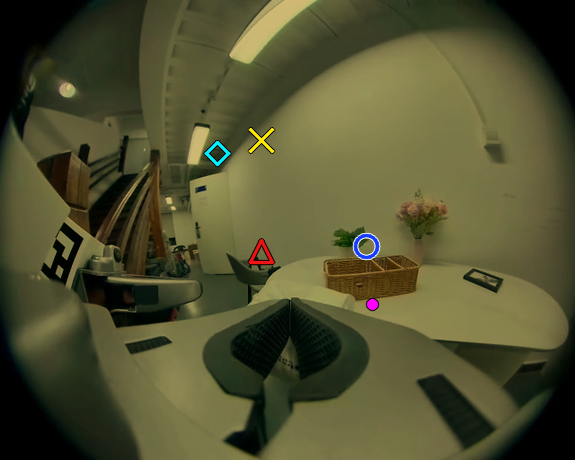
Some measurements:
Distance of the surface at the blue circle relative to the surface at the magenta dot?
49.9 centimetres.
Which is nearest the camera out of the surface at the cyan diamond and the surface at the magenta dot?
The surface at the magenta dot.
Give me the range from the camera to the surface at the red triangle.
174.5 centimetres.
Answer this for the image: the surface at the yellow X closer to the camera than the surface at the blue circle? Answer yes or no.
No.
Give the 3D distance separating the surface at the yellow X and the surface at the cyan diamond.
179.2 centimetres.
